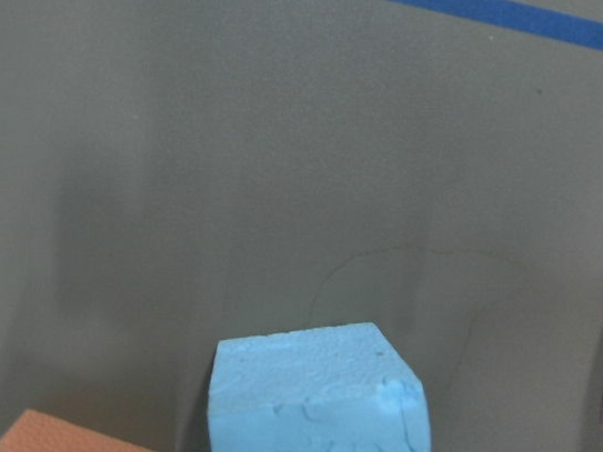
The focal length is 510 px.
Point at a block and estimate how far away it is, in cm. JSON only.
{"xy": [320, 390], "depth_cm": 14.5}
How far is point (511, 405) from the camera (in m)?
0.200
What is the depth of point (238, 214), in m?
0.195
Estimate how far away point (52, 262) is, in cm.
19.5
